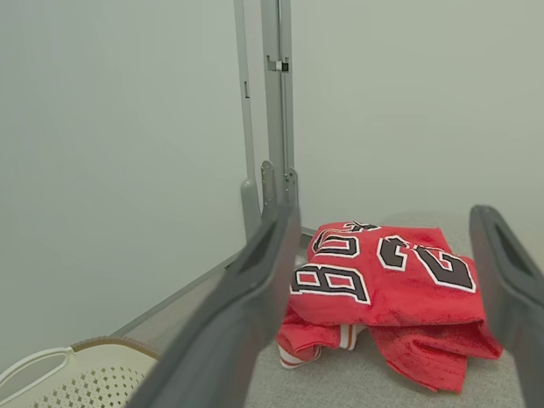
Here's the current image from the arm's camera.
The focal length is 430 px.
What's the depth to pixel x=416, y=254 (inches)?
About 13 inches

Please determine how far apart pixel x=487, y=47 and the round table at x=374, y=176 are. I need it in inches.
Not visible

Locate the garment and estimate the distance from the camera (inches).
x=389, y=291, 12 inches

